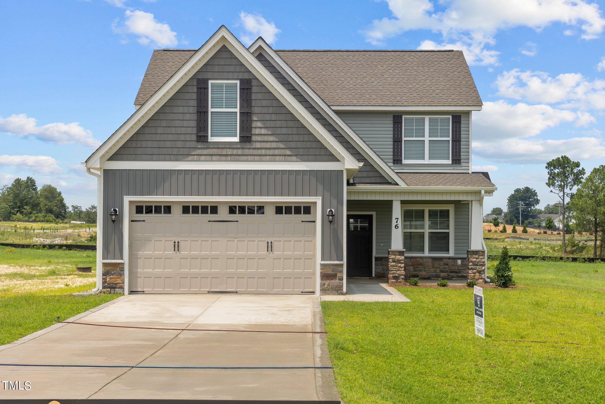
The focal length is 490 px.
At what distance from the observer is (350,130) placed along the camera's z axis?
14.9m

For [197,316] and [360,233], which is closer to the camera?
[197,316]

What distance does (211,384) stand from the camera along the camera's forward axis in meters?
5.65

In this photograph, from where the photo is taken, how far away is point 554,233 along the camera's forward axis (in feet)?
206

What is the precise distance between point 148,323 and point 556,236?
5736 centimetres

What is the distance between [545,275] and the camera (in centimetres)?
2012

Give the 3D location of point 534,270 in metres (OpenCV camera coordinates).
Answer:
(10.59, 3.13, 22.19)

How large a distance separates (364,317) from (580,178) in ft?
119

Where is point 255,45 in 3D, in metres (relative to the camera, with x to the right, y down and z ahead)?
(-1.49, -4.94, 15.36)

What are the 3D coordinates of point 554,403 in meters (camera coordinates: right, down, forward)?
(2.78, 2.23, 5.38)

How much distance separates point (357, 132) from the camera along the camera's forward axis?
55.1 ft

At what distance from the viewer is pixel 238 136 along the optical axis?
41.1 ft

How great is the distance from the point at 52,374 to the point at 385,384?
13.4 feet

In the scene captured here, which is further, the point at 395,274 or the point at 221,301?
the point at 395,274

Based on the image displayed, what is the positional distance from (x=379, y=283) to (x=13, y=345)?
10.2 meters

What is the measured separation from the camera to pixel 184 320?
9445 mm

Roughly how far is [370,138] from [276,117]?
5217 millimetres

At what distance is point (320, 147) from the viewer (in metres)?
12.5

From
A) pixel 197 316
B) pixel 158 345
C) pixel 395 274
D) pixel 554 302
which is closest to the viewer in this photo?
pixel 158 345

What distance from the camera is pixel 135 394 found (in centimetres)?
528

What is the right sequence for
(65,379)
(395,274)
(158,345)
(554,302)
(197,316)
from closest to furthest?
(65,379)
(158,345)
(197,316)
(554,302)
(395,274)

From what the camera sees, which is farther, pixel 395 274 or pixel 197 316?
pixel 395 274

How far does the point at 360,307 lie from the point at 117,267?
6268mm
